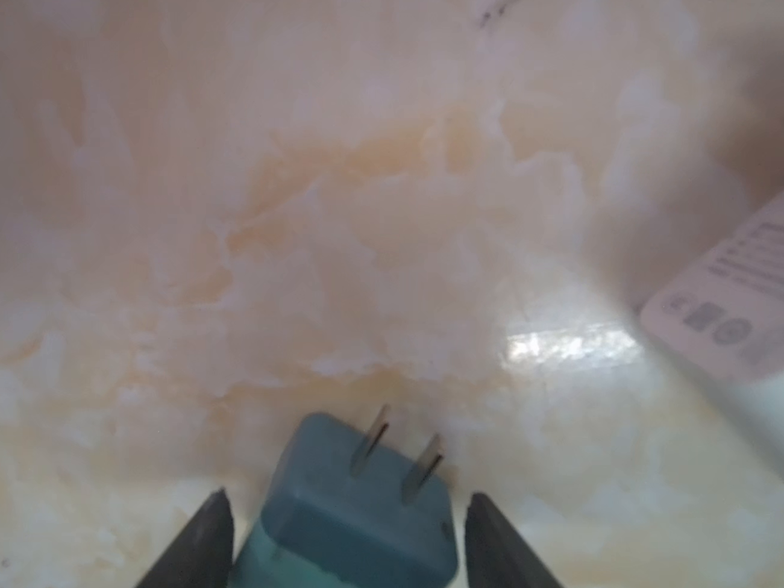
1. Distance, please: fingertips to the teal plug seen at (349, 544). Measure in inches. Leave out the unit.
0.6
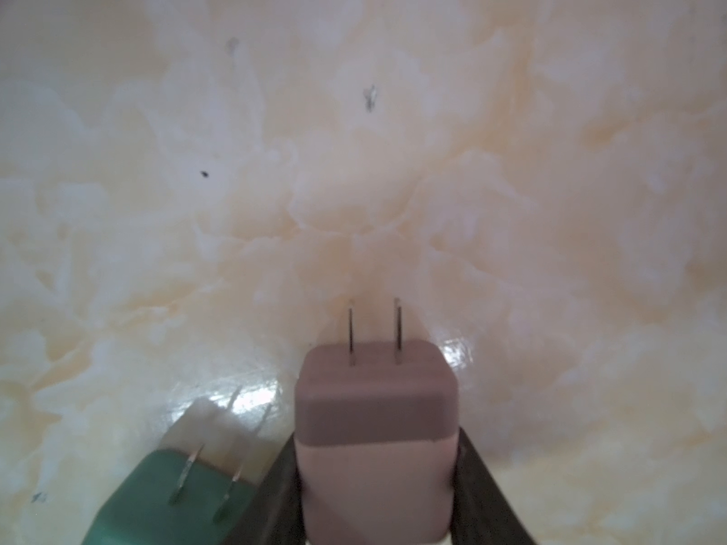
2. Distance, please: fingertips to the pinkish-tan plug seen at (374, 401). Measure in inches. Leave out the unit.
1.3
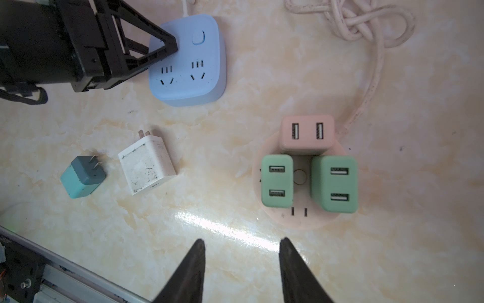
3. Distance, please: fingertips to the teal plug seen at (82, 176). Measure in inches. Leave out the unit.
10.5
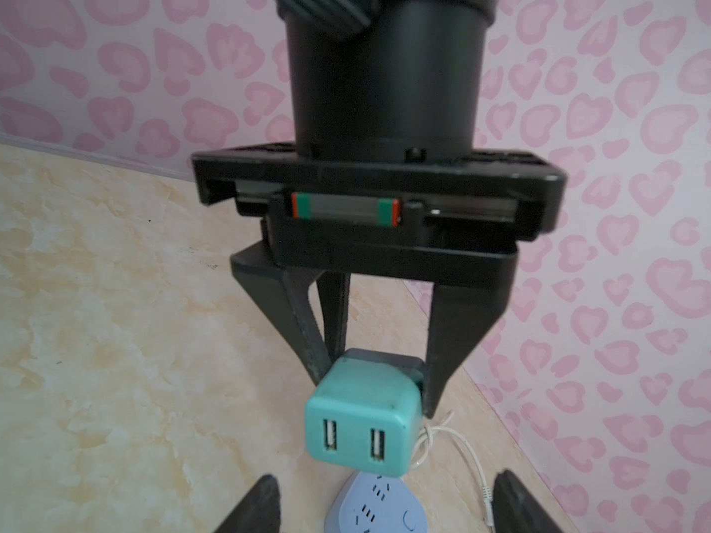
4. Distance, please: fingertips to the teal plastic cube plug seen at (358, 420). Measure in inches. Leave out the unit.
1.2
